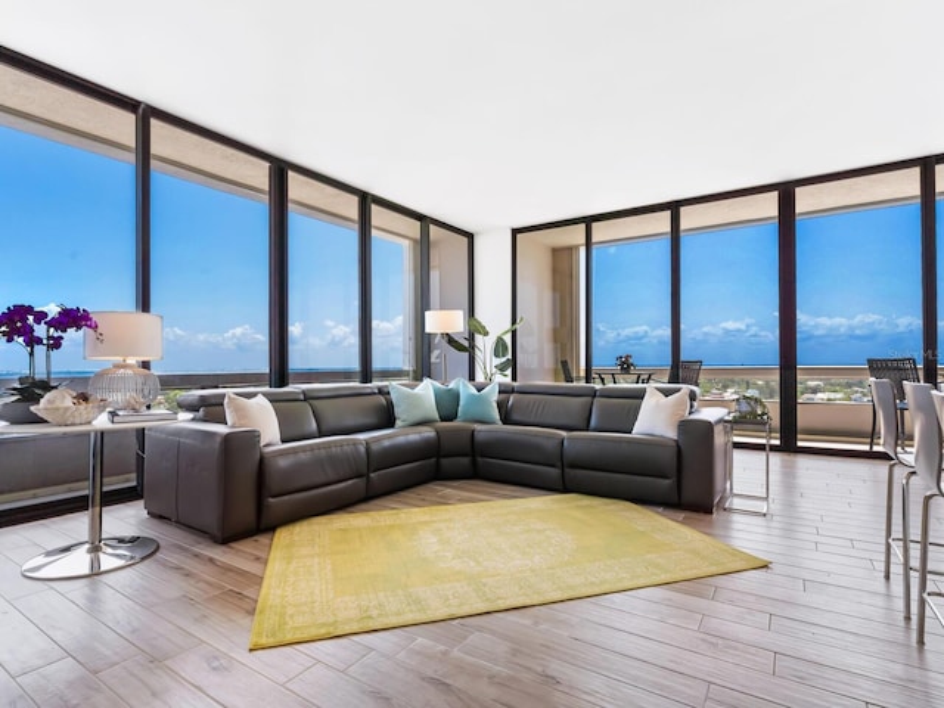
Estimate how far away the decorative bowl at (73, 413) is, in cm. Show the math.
Edge pixels: (32, 412), (106, 407)
Physical span: about 32.9 cm
Span in the image = sqrt((106 - 32)^2 + (412 - 407)^2) = 74 px
Focal length: about 500 px
Depth = focal length * physical span / span in the image = 500 * 32.9 / 74 = 222.3 cm
